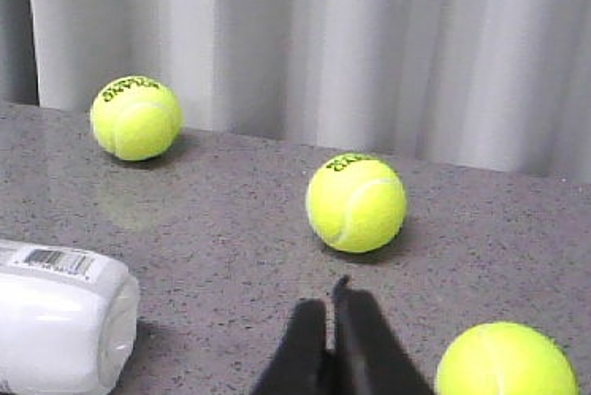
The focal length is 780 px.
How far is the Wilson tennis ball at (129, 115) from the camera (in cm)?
58.7
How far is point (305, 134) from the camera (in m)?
0.715
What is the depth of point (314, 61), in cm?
68.1
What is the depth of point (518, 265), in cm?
53.8
